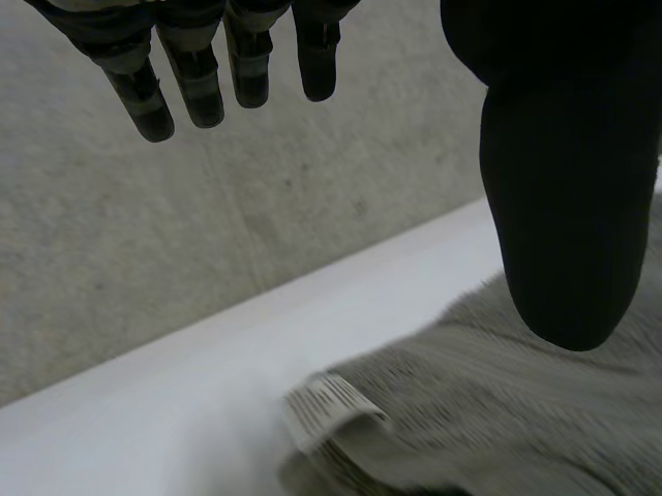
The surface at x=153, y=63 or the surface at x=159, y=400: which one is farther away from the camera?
the surface at x=153, y=63

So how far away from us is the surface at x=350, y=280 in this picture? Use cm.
roughly 62.7 centimetres

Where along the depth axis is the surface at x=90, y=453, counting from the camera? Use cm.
roughly 43.6 centimetres

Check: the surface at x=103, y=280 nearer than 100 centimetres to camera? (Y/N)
Y

